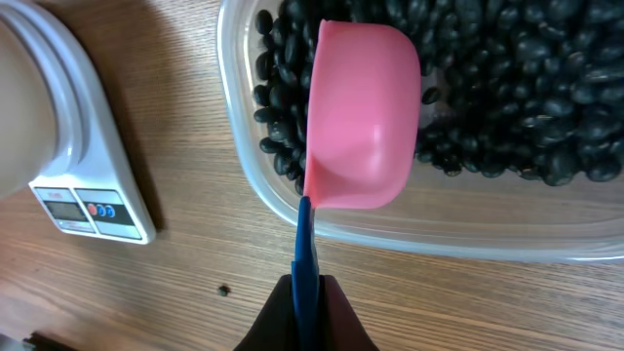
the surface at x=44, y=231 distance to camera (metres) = 0.413
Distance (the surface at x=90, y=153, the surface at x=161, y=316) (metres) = 0.214
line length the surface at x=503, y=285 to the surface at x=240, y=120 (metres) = 0.180
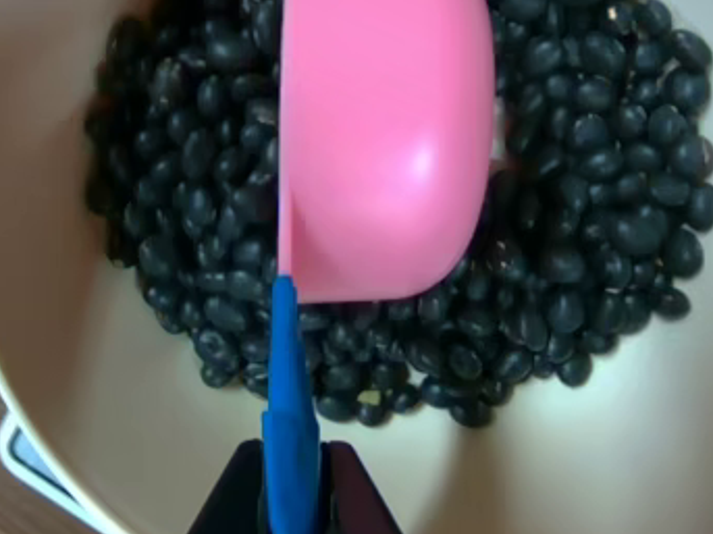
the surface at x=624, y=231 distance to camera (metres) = 0.156
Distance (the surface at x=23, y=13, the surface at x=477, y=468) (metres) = 0.141
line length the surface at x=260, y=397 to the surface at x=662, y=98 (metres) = 0.117
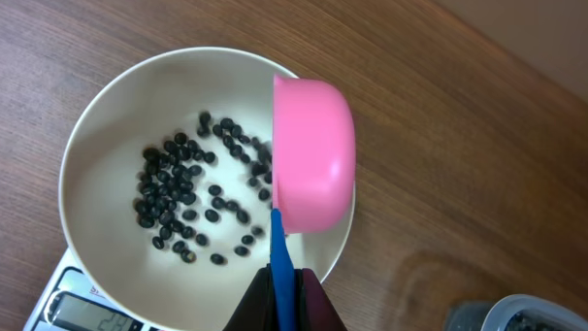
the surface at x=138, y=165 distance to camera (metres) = 0.220
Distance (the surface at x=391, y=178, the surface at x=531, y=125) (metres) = 0.218
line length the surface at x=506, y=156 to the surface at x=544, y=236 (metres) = 0.106
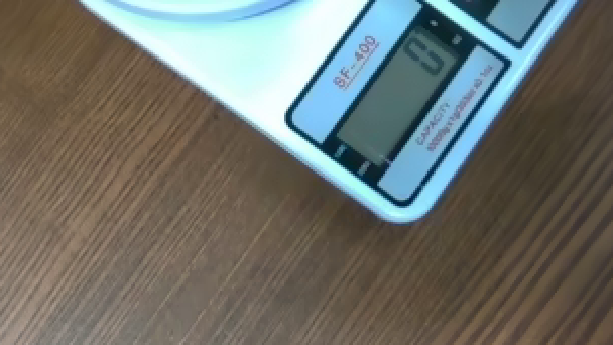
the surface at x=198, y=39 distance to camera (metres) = 0.242
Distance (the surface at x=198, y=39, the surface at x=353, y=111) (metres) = 0.064
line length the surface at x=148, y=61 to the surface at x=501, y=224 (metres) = 0.154
